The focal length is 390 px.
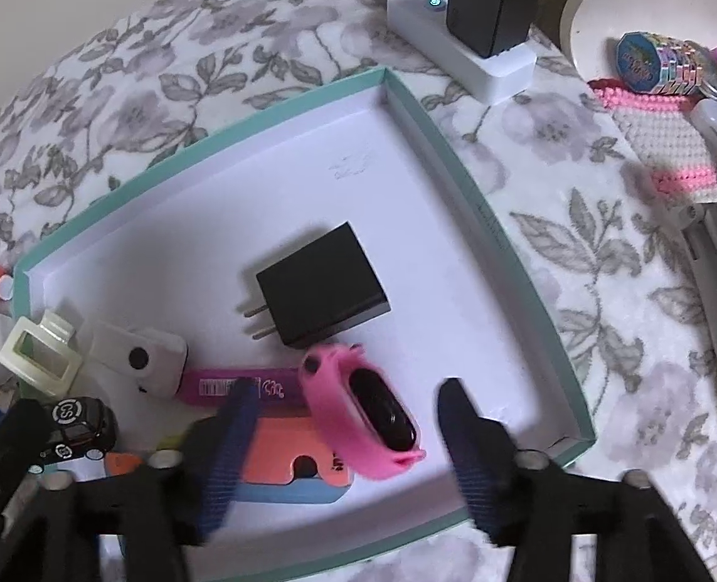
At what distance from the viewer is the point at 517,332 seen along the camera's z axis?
7.29 inches

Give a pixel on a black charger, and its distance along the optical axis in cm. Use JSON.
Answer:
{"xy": [321, 286], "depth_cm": 17.1}

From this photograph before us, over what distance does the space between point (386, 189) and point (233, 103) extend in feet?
0.441

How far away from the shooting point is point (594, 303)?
18.7 centimetres

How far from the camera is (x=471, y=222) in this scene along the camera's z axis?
0.639 ft

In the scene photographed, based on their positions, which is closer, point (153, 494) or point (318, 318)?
point (153, 494)

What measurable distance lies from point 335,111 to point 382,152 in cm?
4.0

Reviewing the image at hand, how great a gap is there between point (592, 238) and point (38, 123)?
1.669 feet

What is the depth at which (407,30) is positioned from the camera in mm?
237

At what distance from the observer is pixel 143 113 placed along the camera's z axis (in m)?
0.253

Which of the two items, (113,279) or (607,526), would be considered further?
(113,279)

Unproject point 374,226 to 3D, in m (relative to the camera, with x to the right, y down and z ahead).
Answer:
(0.009, -0.035, 0.207)

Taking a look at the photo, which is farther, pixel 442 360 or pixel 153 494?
pixel 442 360

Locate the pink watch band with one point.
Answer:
[366, 412]

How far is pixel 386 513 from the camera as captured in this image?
0.168 metres

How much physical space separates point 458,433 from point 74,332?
0.808 ft

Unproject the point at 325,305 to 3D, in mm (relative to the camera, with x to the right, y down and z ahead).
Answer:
(-14, 6, 168)

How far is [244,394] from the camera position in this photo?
0.346 ft

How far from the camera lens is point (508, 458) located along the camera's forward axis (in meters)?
0.077
